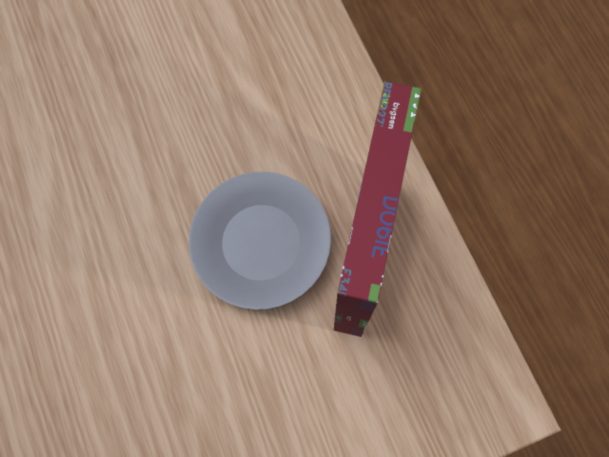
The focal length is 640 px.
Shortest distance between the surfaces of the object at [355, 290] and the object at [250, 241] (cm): 2.1
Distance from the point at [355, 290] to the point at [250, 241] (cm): 25.3
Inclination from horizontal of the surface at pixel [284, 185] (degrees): 27
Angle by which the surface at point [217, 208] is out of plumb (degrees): 63
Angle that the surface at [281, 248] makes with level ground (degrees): 0
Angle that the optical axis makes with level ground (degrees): 74
